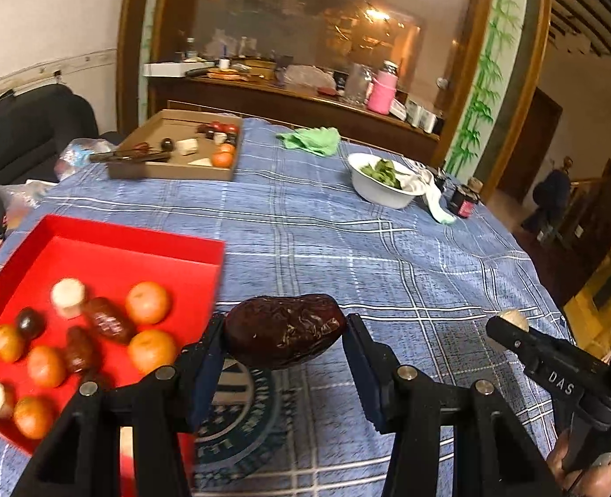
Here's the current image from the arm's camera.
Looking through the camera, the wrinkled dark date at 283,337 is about 0.096 metres away.
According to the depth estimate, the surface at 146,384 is 0.064 metres from the camera.
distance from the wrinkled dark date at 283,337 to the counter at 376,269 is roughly 0.245 metres
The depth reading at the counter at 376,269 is 0.323 metres.
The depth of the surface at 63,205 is 0.263 metres.
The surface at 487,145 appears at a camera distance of 0.877 metres.
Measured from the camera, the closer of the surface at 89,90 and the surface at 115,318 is the surface at 115,318.
